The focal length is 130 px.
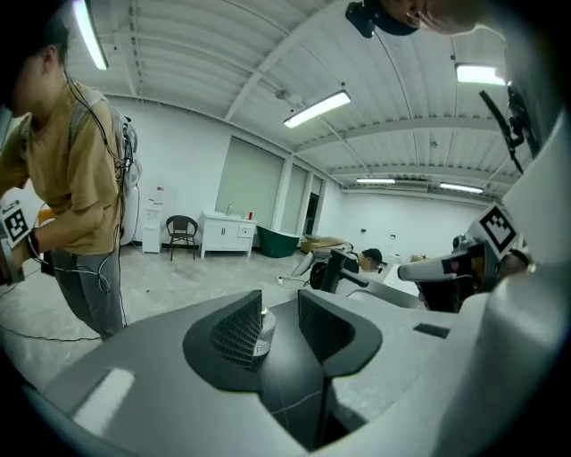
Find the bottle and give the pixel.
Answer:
(265,329)

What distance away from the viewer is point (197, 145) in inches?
81.10

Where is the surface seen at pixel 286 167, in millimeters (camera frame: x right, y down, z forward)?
(52, -1639, 3469)

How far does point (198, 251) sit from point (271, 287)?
1.64m

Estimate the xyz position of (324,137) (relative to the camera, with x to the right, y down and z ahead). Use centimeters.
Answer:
(86.3, -199.1, 256.7)

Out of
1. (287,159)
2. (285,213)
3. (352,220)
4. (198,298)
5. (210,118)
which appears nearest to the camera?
(198,298)

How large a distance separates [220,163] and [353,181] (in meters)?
4.57

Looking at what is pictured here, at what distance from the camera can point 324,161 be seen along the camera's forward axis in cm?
375.2

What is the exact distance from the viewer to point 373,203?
14.876ft

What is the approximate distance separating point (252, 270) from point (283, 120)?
9.500 feet

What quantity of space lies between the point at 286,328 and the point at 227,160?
3096mm

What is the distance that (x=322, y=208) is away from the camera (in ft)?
15.21

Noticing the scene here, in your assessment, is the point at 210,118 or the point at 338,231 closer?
the point at 210,118

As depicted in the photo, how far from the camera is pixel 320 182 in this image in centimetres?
464.3

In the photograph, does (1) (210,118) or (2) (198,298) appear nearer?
(2) (198,298)

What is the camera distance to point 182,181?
2050 mm

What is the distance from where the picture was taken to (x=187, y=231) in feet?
7.19

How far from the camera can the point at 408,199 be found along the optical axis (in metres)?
3.62
